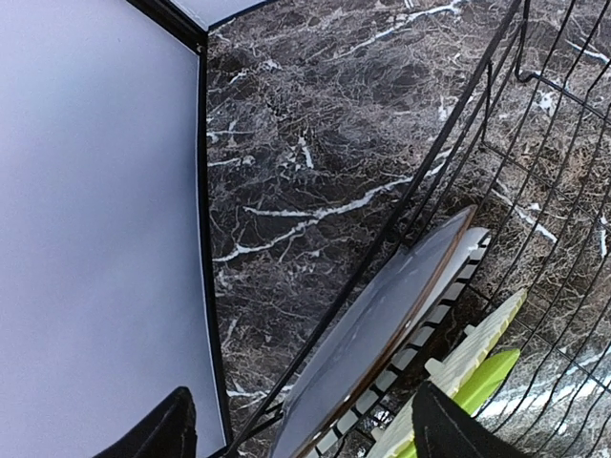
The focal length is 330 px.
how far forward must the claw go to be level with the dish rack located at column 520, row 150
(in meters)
0.204 meters.
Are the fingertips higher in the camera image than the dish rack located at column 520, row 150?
No.
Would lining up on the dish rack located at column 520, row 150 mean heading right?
Yes.
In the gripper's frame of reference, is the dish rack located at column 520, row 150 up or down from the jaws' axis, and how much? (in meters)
0.052 meters up.
